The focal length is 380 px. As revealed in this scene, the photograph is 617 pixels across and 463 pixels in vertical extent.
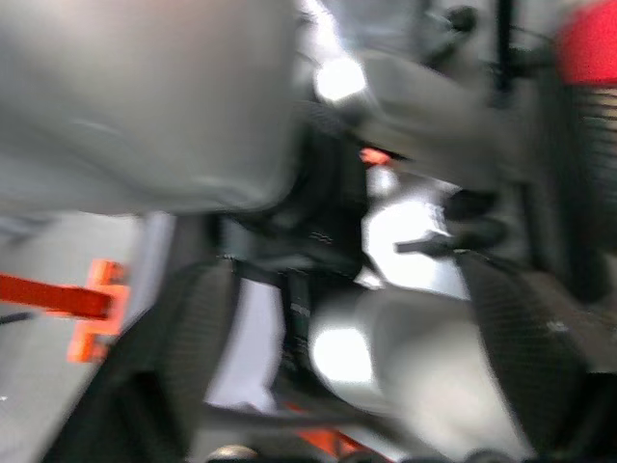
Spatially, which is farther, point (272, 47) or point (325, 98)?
point (325, 98)

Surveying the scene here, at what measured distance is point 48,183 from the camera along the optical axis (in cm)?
11.2

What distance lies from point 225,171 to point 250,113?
2.3 cm

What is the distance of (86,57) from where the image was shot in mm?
93

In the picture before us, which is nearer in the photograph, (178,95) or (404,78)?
(178,95)

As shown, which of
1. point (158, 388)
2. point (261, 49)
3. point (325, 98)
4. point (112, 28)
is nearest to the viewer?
point (158, 388)

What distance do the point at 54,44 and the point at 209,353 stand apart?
81 millimetres

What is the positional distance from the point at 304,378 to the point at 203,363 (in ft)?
0.676

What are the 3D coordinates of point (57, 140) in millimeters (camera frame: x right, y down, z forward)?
(-67, -25, 101)

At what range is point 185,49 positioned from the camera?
0.110 meters

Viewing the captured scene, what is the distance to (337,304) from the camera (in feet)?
0.834

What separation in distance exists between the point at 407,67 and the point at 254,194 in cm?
24.8

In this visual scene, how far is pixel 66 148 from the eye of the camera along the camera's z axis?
10.4 cm

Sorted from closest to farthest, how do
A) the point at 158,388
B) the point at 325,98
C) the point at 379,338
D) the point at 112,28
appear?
1. the point at 158,388
2. the point at 112,28
3. the point at 379,338
4. the point at 325,98

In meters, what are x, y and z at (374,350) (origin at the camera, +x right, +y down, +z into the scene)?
(0.041, 0.070, 0.224)

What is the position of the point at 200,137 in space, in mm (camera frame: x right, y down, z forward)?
(-35, -32, 126)

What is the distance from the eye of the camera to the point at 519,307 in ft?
0.257

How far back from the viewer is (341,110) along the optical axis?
33.0 centimetres

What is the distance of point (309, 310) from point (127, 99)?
188 millimetres

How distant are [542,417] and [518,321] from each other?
0.018 meters

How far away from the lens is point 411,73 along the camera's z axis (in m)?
0.344

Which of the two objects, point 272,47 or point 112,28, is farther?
point 272,47

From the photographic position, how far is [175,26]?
106mm
